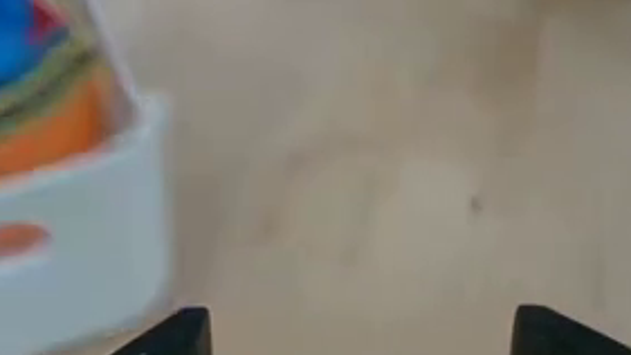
please estimate depth for pixel (542, 335)
Measure in centimeters. No need to be exact.
Answer:
9 cm
Would you say pixel (416, 133) lies more than 60 cm from where the camera is? Write 1 for yes and 0 for no.
Answer:
0
Say the depth of pixel (497, 174). Measure in centimeters. No need to be exact.
Answer:
29 cm
Guess how far pixel (194, 48) is from the lens. Measure in centimeters. No need to be exact.
Answer:
34 cm
how far away is pixel (546, 111) from the camera in this shot
Measure in centimeters. No need to be exact.
Answer:
31 cm
